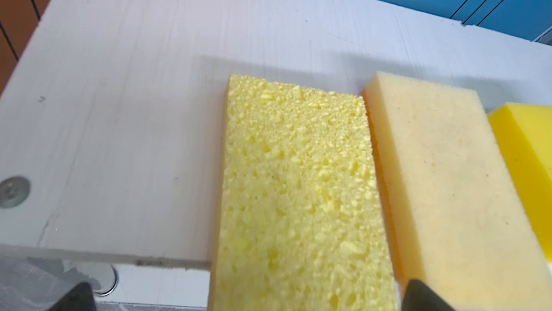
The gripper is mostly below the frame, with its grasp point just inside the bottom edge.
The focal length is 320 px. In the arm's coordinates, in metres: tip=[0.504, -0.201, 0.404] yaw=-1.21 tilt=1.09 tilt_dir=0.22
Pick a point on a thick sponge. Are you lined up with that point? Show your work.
Thick sponge: at (454, 195)
Spot straight below the gripper: (234, 307)
Error right in the image ≈ 0.113 m
Error up in the image ≈ 0.049 m
Image right, in the arm's axes = (cos(yaw), sin(yaw)) = (cos(-1.21), sin(-1.21)) = (0.353, -0.936)
Image up, in the arm's axes = (-sin(yaw), cos(yaw)) = (0.936, 0.353)
Move = error right × image right + error up × image up = 0.113 × (0.353, -0.936) + 0.049 × (0.936, 0.353) = (0.086, -0.088) m
New position = tip + move = (0.504, -0.201) + (0.086, -0.088) = (0.590, -0.289) m
Distance to move = √(0.086² + (-0.088)²) = 0.123 m
Lined up (within 0.02 m)? 0.123 ≥ 0.02, so no
